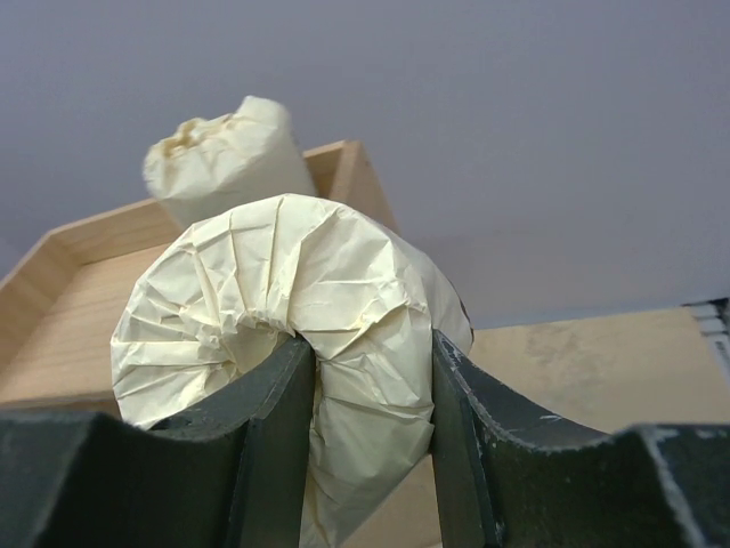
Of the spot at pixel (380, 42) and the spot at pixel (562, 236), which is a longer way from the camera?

Looks like the spot at pixel (562, 236).

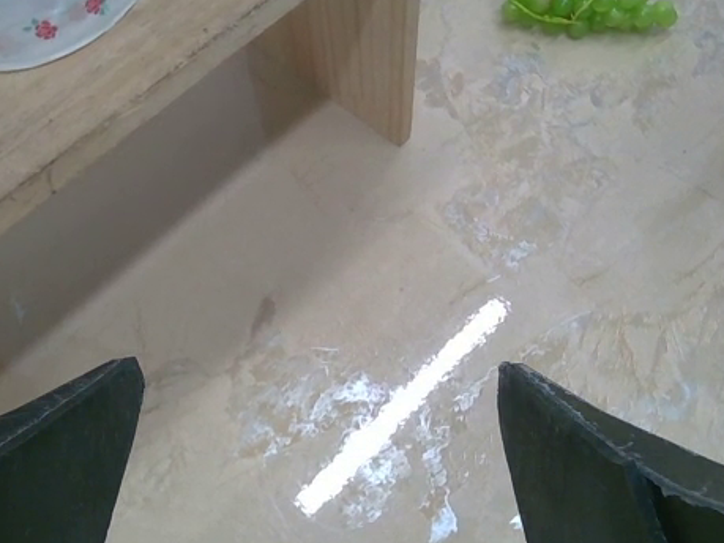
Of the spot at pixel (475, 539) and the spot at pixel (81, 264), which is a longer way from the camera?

Looks like the spot at pixel (81, 264).

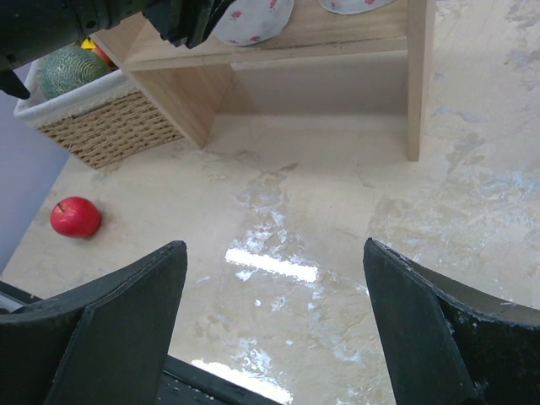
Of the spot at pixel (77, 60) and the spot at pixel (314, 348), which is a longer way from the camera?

Looks like the spot at pixel (77, 60).

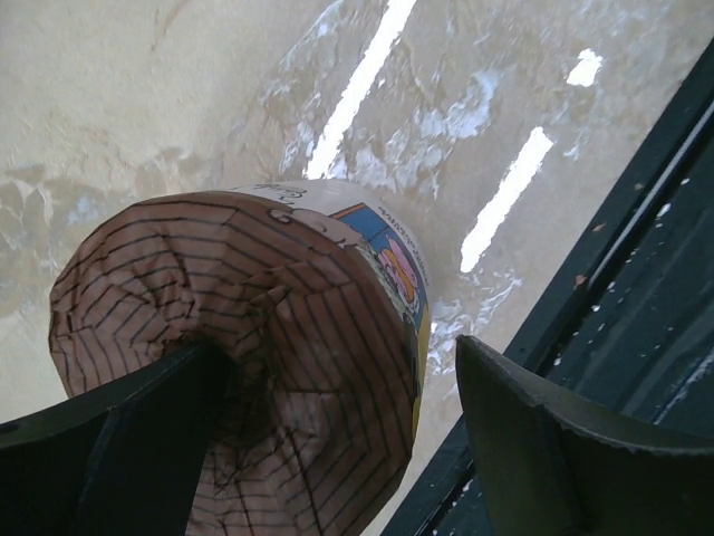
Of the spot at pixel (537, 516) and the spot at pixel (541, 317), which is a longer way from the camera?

Looks like the spot at pixel (541, 317).

